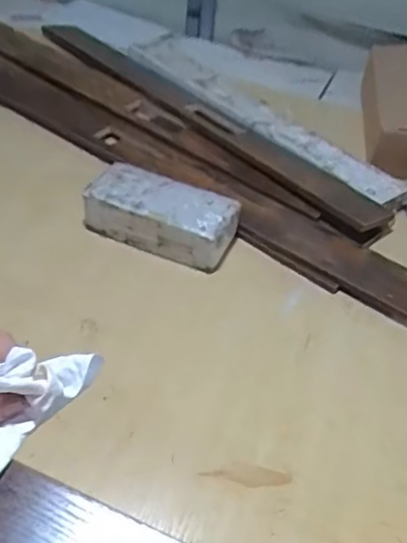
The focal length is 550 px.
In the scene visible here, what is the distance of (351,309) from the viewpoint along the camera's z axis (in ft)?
2.414

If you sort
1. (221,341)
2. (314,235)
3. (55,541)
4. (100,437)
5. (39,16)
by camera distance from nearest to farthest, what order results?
(55,541)
(100,437)
(221,341)
(314,235)
(39,16)

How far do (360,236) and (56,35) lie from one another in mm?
788

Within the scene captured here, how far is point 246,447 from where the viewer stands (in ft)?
1.831

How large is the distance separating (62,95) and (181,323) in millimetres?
610

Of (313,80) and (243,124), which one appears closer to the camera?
(243,124)

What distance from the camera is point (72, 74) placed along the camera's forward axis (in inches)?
42.56

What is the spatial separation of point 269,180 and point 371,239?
18.6 centimetres

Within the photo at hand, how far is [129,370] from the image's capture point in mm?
613

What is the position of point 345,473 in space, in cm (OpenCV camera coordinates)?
(14.7, 20.9, 54.6)

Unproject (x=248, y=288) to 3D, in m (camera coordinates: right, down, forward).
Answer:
(0.059, 0.025, 0.721)

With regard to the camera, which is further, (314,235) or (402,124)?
(402,124)

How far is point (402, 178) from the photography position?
93.4 cm

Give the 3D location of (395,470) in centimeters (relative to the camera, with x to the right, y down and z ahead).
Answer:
(20.2, 21.0, 55.7)

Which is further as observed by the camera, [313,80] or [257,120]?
[313,80]

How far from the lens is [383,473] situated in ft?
1.808

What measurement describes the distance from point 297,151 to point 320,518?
62.3 centimetres

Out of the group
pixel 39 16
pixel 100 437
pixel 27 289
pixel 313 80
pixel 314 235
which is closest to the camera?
pixel 100 437

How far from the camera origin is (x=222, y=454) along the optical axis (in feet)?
1.805

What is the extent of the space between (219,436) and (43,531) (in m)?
0.314

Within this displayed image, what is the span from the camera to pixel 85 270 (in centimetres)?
73.7

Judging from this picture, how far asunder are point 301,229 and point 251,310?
0.598 feet

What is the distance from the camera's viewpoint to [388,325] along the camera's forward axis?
724mm
